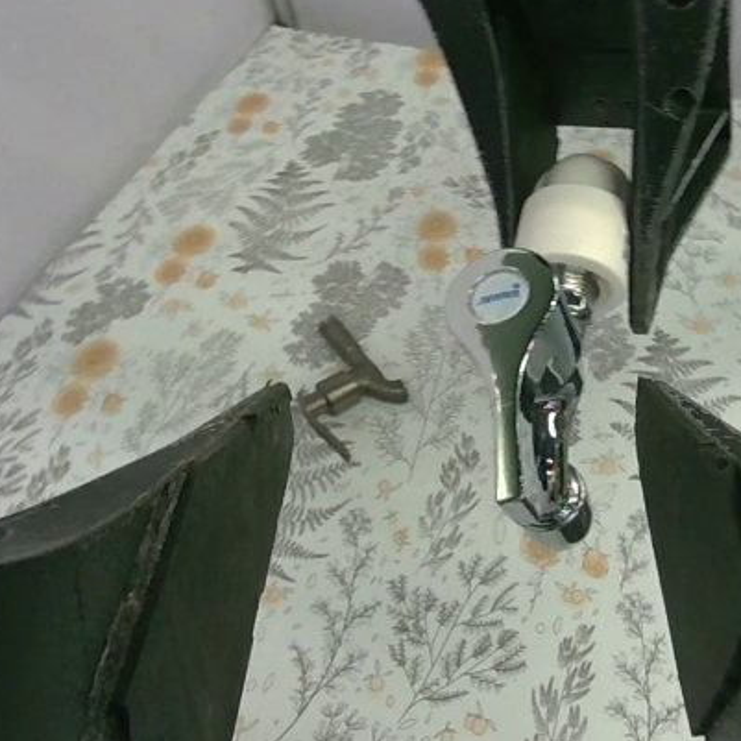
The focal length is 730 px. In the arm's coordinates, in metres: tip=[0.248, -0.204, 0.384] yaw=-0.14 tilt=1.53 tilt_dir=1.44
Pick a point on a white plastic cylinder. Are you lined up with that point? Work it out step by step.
White plastic cylinder: at (573, 222)
Spot straight below the gripper: (526, 714)
Gap right in the picture ≈ 0.031 m
Gap up in the picture ≈ 0.081 m
Picture right, in the arm's axes = (cos(yaw), sin(yaw)) = (cos(-0.14), sin(-0.14)) = (0.990, -0.140)
Picture up, in the arm's axes = (-sin(yaw), cos(yaw)) = (0.140, 0.990)
Move = gap right × picture right + gap up × picture up = 0.031 × (0.990, -0.140) + 0.081 × (0.140, 0.990) = (0.042, 0.076) m
New position = tip + move = (0.248, -0.204) + (0.042, 0.076) = (0.290, -0.128) m
Length of the move = √(0.042² + 0.076²) = 0.087 m
Lined up (within 0.02 m)? 0.087 ≥ 0.02, so no
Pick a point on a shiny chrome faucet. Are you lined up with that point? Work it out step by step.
Shiny chrome faucet: at (520, 309)
Spot straight below the gripper: (526, 714)
Gap right in the picture ≈ 0.014 m
Gap up in the picture ≈ 0.032 m
Picture right, in the arm's axes = (cos(yaw), sin(yaw)) = (cos(-0.14), sin(-0.14)) = (0.990, -0.140)
Picture up, in the arm's axes = (-sin(yaw), cos(yaw)) = (0.140, 0.990)
Move = gap right × picture right + gap up × picture up = 0.014 × (0.990, -0.140) + 0.032 × (0.140, 0.990) = (0.018, 0.030) m
New position = tip + move = (0.248, -0.204) + (0.018, 0.030) = (0.266, -0.174) m
Length of the move = √(0.018² + 0.030²) = 0.035 m
Lined up (within 0.02 m)? 0.035 ≥ 0.02, so no
